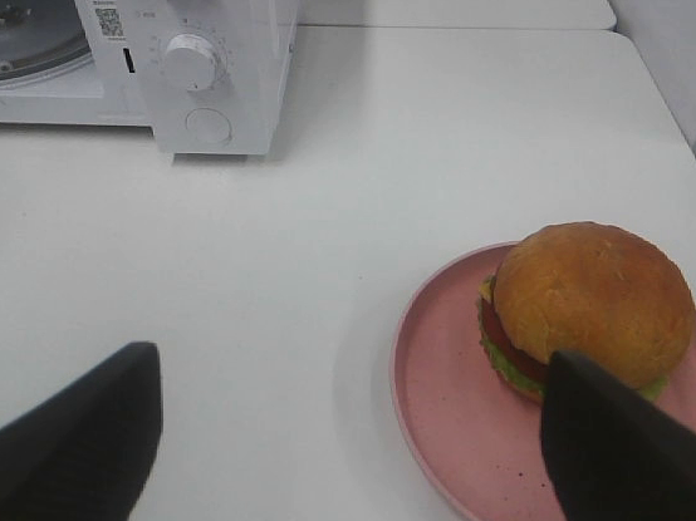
At what distance from the camera does the surface at 387,471 appear? -> roughly 354 millimeters
Tell me the distance between the camera and the pink plate near 459,433. -> roughly 358 millimeters
What is the distance between the pink plate near 459,433 and the surface at 294,79, measured point to point? -> roughly 394 millimeters
